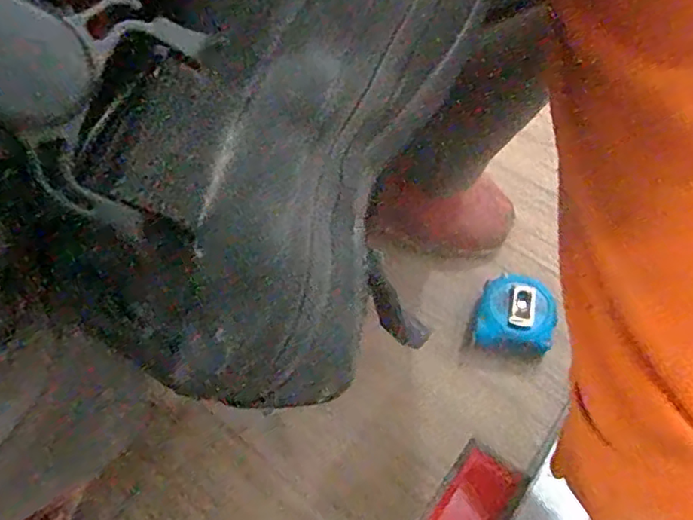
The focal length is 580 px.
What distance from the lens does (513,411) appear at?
42.2 cm

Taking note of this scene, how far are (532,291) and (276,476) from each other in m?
0.232

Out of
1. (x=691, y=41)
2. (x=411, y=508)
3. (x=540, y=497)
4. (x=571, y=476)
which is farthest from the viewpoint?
(x=411, y=508)

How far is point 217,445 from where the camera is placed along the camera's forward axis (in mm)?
415

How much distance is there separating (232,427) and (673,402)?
0.300 m

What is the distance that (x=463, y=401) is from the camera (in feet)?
1.423

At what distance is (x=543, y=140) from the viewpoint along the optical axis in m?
0.535

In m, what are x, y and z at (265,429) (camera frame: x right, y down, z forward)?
(-0.058, 0.121, 0.422)

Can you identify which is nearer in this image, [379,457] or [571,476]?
[571,476]

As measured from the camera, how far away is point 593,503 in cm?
26.0

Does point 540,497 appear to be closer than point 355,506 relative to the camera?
Yes

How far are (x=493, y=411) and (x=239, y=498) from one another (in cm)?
19.0

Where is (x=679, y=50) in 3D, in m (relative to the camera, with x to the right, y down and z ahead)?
(0.104, -0.066, 0.179)

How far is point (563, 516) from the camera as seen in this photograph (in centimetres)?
34.1

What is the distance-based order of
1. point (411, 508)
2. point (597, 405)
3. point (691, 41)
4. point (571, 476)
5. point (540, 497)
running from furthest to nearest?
point (411, 508) → point (540, 497) → point (571, 476) → point (597, 405) → point (691, 41)

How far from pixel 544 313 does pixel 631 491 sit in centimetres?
21.6

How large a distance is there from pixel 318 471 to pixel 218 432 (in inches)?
2.99

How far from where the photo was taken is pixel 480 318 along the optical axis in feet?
1.448

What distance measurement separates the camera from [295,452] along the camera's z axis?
41.8 cm

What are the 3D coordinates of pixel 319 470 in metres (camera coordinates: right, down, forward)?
(-0.019, 0.149, 0.414)

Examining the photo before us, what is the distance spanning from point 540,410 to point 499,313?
7.6 cm

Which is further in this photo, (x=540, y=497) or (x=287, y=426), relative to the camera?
(x=287, y=426)

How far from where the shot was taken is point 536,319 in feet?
1.435
